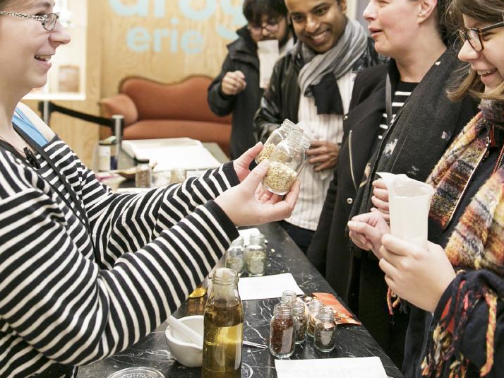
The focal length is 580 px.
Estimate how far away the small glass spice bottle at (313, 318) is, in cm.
136.5
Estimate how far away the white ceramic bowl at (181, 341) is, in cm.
123.3
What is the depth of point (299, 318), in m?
1.349
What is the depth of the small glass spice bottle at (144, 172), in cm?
248.8
